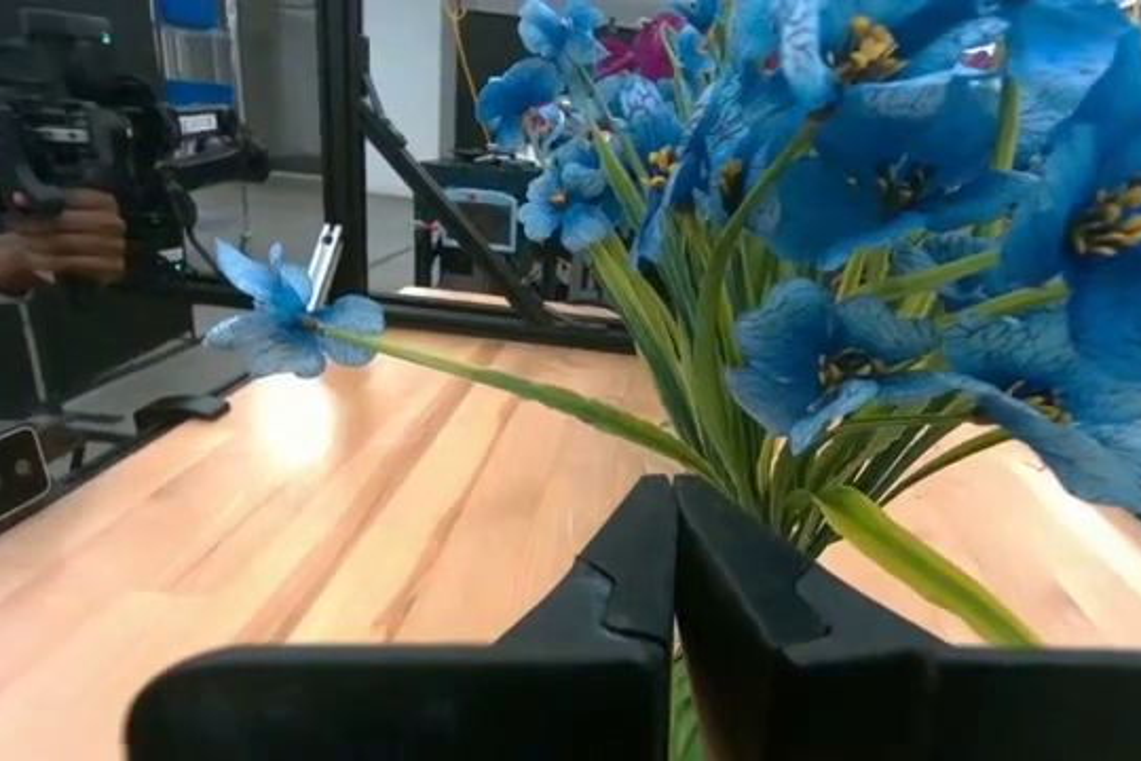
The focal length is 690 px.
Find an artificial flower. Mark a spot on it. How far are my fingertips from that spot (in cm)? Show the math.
Where the fingertips would meet: pixel (675, 500), depth ≈ 10.9 cm
Artificial flower: pixel (825, 349), depth ≈ 10.2 cm
Forward = object depth − fingertip depth = 10.2 − 10.9 = -0.7 cm
Right of the fingertips ≈ 2.2 cm
Down from the fingertips ≈ -2.4 cm
Straight-line distance = √(forward² + right² + down²) = √((-0.7)² + 2.2² + (-2.4)²) = 3.3 cm
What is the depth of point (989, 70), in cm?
8.1
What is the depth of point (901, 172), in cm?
8.8
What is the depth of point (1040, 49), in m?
0.080
